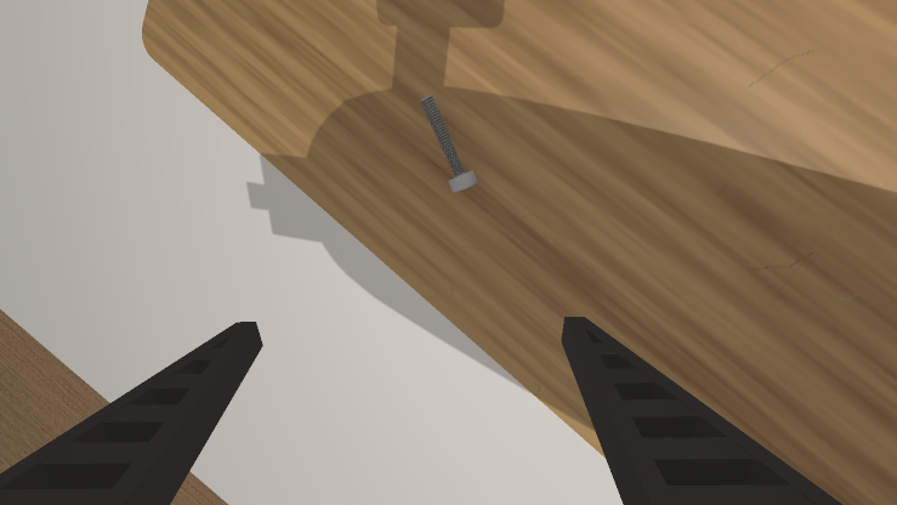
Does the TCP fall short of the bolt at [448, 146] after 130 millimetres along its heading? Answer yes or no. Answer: No.
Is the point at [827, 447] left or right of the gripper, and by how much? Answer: It's 12.8 centimetres to the right.
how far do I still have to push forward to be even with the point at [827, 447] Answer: 0.6 centimetres from the fingertips.
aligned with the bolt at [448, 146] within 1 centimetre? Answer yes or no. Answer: No.
